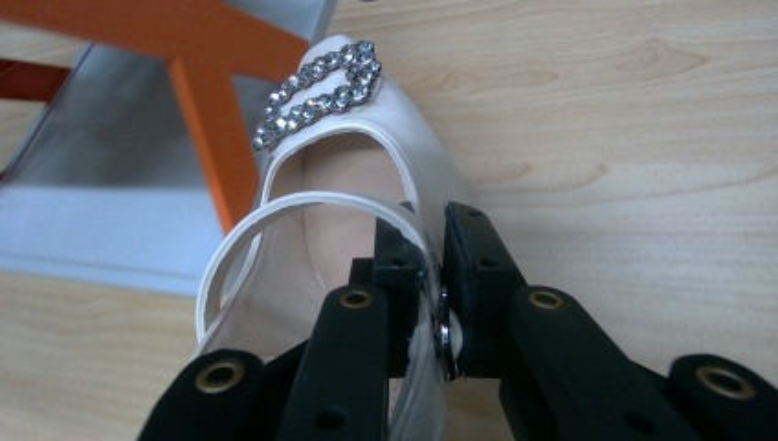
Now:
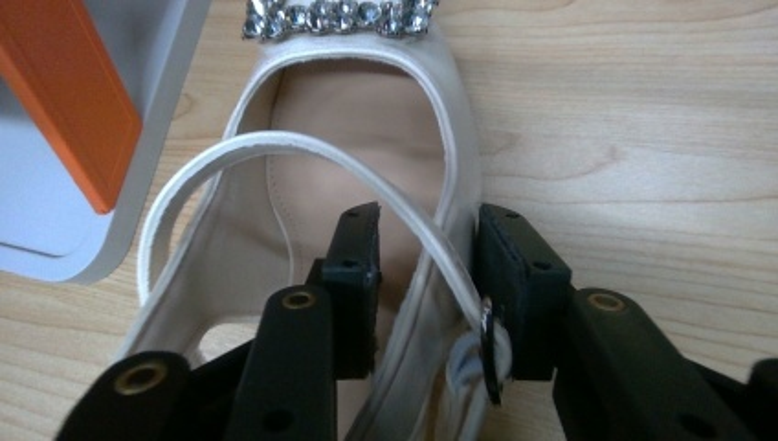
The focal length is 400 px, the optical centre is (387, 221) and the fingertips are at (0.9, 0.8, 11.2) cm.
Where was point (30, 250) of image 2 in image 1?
[178, 277]
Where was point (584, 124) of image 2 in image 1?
[576, 152]
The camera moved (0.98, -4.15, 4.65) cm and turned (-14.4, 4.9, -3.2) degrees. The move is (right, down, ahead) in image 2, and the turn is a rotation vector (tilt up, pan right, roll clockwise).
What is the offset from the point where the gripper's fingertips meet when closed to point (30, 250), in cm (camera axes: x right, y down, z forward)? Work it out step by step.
Match in image 1: (178, 277)
Lens distortion: small
Corrected for the turn = (178, 277) rotated by (14.4, -4.9, 3.2) degrees = (132, 163)
Shift in x = 132 − 30 = 102 px
Pixels from centre = 132 − 387 = -255 px
Depth = (focal length × move right − pixels from centre × move ahead) ÷ shift = (400 × 0.98 − (-255) × 4.65) ÷ 102 = (392 − (-1185.75)) ÷ 102 = 1577.75 ÷ 102 = 15.5 cm
Right of the camera ≈ -14.0 cm
Down from the camera ≈ 1.2 cm
Offset = (right, down, depth) − fingertips = (-14.0, 1.2, 15.5) − (0.9, 0.8, 11.2) = (-14.9, 0.4, 4.3) cm
Between the fingers? no
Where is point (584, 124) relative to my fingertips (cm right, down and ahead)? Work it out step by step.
Match in image 1: (576, 152)
Lens distortion: small
Corrected for the turn = (576, 152) rotated by (14.4, -4.9, 3.2) degrees = (554, 57)
Shift in y = 57 − 124 = -67 px
Pixels from centre = 57 − 221 = -164 px
Depth = (focal length × move down − pixels from centre × move ahead) ÷ shift = (400 × (-4.15) − (-164) × 4.65) ÷ (-67) = (-1660 − (-762.6)) ÷ (-67) = -897.4 ÷ (-67) = 13.4 cm
Right of the camera = (x − centre x) × depth ÷ focal length = (584 − 387) × 13.4 ÷ 400 = 6.6 cm
Down from the camera = (y − centre y) × depth ÷ focal length = (124 − 221) × 13.4 ÷ 400 = -3.2 cm
Offset = (right, down, depth) − fingertips = (6.6, -3.2, 13.4) − (0.9, 0.8, 11.2) = (5.7, -4.0, 2.2) cm
Between the fingers? no
